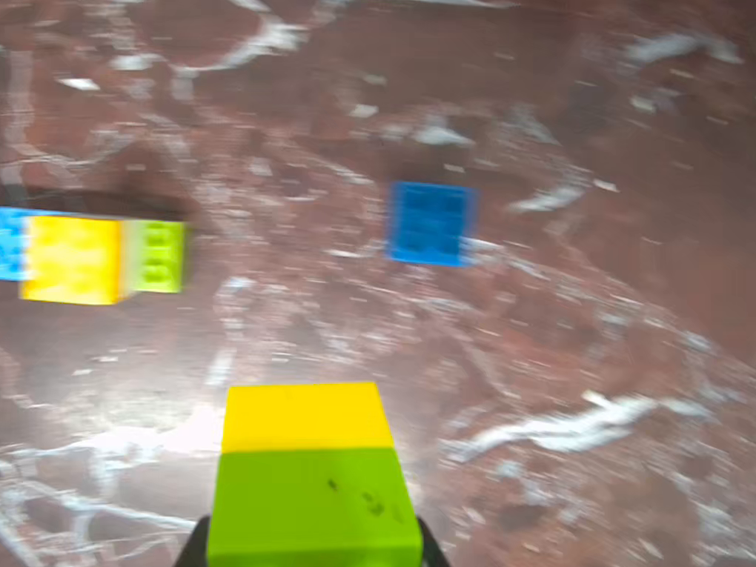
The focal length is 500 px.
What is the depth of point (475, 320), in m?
0.26
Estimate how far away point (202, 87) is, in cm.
24.9
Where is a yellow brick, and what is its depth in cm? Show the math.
Location: (307, 416)
Edges: (224, 420), (383, 415)
Size in the image = sqrt((383 - 224)**2 + (420 - 415)**2) = 159 px
True size ~ 3.1 cm
Distance from the camera = focal length * true size / size in the image = 500 * 3.1 / 159 = 9.7 cm
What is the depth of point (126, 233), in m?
0.21
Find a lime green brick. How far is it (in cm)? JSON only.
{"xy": [316, 543], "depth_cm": 7.3}
